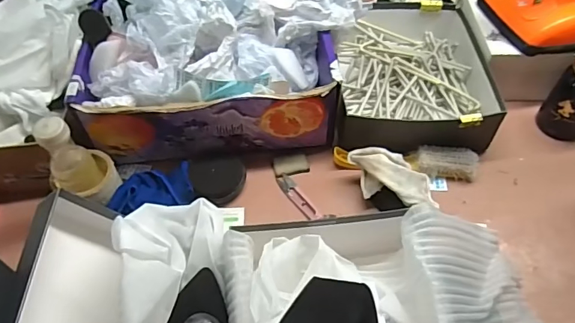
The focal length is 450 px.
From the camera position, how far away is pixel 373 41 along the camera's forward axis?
34.91 inches

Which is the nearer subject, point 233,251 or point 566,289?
point 233,251

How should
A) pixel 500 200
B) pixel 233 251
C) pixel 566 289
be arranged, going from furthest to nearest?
pixel 500 200, pixel 566 289, pixel 233 251

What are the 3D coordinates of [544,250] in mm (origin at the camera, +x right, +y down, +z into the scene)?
(378, 131, 660)

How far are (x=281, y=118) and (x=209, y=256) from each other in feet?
0.82

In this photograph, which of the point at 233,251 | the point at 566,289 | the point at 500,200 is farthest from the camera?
the point at 500,200

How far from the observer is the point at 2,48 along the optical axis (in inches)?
26.41

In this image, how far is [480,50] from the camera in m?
0.79

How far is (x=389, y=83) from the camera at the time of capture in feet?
2.75

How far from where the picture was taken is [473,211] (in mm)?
705

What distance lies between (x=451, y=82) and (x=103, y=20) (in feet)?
2.05

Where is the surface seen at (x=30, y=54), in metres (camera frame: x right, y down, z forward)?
(-0.391, -0.162, 0.684)

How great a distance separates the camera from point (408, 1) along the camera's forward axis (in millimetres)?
921

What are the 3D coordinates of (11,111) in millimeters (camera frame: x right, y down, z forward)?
(-418, -76, 680)

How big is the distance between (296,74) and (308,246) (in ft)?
0.95

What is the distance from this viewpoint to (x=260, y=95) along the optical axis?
66.0 cm

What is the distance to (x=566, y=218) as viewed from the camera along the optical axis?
27.23 inches

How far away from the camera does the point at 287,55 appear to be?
72.5 centimetres

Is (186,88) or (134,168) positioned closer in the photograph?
(186,88)

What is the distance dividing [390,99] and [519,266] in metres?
0.34

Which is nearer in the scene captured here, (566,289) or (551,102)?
(566,289)

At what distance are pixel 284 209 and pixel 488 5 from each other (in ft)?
1.72

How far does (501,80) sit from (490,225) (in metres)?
0.31
